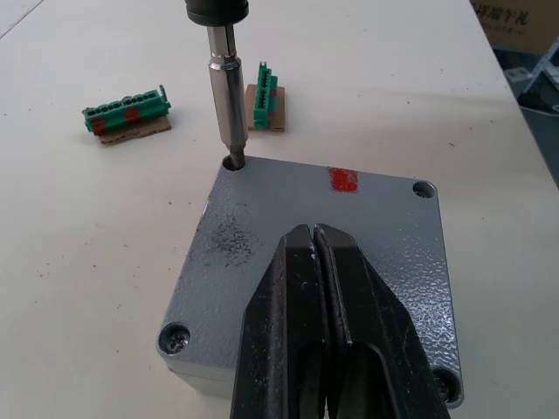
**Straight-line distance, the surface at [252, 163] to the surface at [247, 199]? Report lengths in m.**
Roughly 0.017 metres.

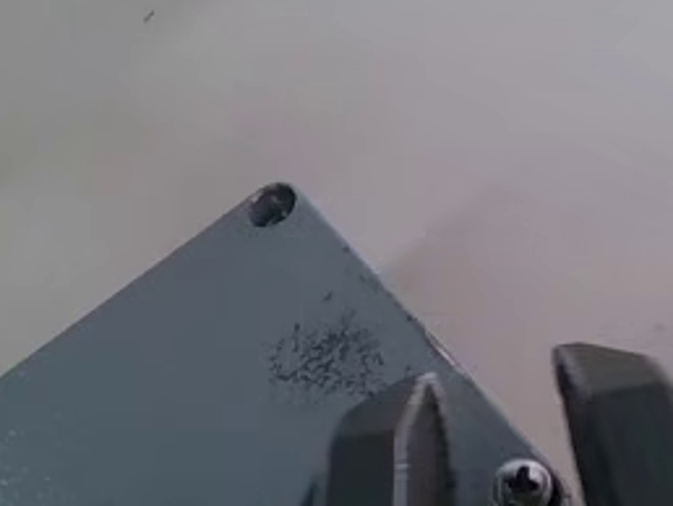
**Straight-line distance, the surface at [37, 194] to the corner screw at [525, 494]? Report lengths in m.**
Roughly 0.180 metres.

